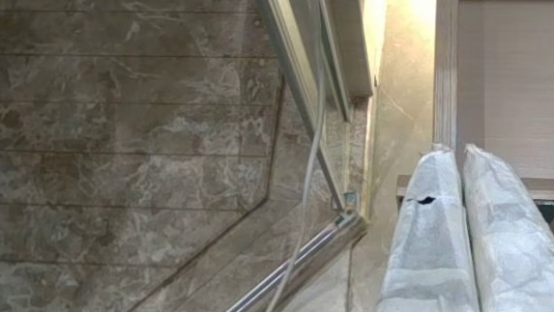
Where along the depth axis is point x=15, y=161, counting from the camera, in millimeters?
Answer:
951 millimeters
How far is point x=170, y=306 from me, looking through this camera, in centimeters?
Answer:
81.8 centimeters
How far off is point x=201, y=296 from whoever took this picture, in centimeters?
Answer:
81.9 centimeters
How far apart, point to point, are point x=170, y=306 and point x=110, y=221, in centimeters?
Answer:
14.8 centimeters
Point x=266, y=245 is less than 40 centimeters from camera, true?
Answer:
no
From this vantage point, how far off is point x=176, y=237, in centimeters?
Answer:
86.2 centimeters
